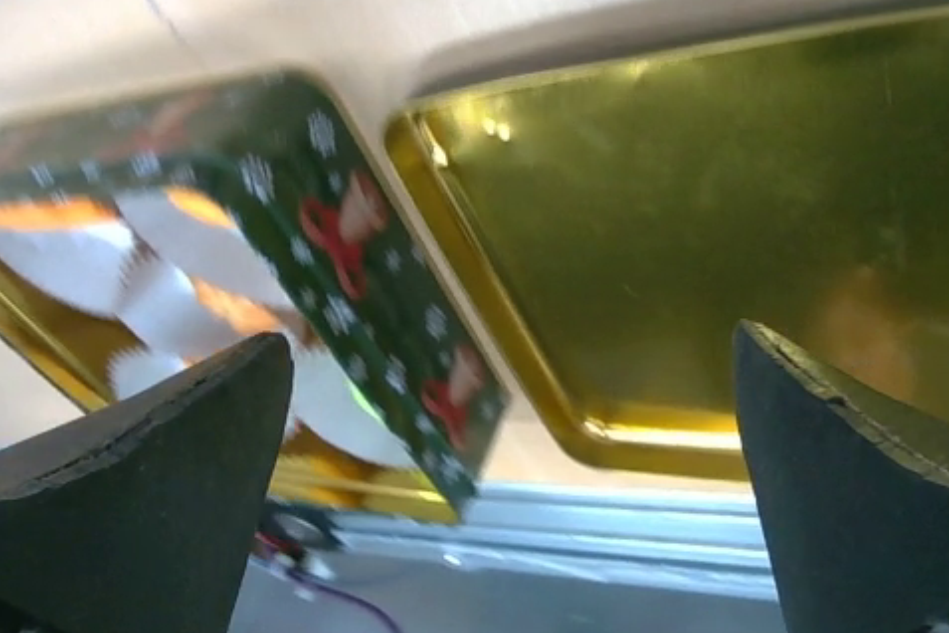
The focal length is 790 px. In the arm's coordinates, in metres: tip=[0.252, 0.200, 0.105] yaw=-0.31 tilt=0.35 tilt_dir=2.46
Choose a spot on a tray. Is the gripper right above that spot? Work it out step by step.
Tray: at (898, 190)
Where the gripper would land: (618, 113)
Error right in the image ≈ 0.073 m
Error up in the image ≈ -0.011 m
Image right, in the arm's axes = (cos(yaw), sin(yaw)) = (cos(-0.31), sin(-0.31)) = (0.952, -0.305)
Image up, in the arm's axes = (-sin(yaw), cos(yaw)) = (0.305, 0.952)
Move = error right × image right + error up × image up = 0.073 × (0.952, -0.305) + (-0.011) × (0.305, 0.952) = (0.066, -0.033) m
Goal = tip + move = (0.252, 0.200) + (0.066, -0.033) = (0.318, 0.167) m
Distance to move = √(0.066² + (-0.033)²) = 0.074 m
Lined up (within 0.02 m)? 0.074 ≥ 0.02, so no
